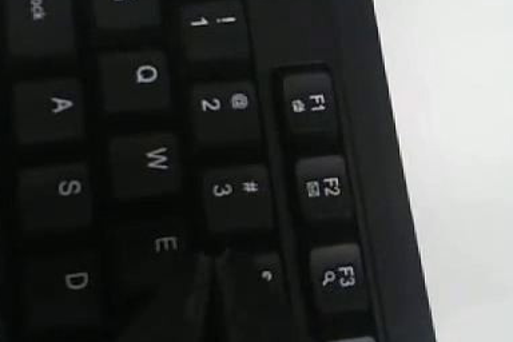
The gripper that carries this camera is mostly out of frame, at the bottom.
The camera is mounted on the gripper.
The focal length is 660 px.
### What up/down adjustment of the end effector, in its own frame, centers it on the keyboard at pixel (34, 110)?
up 3.2 centimetres

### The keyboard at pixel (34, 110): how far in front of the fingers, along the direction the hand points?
3.6 centimetres

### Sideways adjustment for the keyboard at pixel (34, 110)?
left 3.8 centimetres

